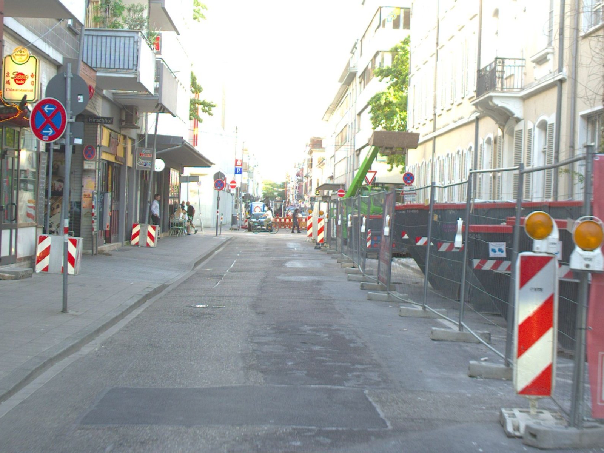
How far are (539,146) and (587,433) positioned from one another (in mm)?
26794

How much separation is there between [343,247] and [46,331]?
34024 millimetres

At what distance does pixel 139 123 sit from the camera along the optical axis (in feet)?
130

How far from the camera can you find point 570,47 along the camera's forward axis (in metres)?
31.3

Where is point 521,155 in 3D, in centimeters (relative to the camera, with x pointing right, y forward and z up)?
(645, 3815, 206)

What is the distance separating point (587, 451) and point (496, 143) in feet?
111

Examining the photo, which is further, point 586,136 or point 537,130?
point 537,130

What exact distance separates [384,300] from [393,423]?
15108 millimetres

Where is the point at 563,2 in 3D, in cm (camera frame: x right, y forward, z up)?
(681, 3387, 581)

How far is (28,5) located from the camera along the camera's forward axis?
19248mm

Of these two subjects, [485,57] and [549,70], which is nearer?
[549,70]

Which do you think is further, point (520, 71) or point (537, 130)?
point (520, 71)

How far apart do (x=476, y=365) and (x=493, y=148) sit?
94.1 feet

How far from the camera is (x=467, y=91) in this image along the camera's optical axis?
49045mm

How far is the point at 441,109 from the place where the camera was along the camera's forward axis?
189 feet

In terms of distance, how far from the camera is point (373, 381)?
1242 cm

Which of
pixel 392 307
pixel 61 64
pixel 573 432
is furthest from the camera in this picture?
pixel 61 64

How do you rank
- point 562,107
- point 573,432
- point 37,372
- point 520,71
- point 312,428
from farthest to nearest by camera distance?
point 520,71 → point 562,107 → point 37,372 → point 312,428 → point 573,432

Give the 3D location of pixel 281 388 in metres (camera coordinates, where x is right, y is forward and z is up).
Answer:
(-0.19, 11.82, -1.47)

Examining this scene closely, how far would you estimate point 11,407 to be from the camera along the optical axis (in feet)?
34.3

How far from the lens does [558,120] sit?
1288 inches

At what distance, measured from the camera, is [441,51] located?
57.8 meters

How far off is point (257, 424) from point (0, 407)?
6.94 feet
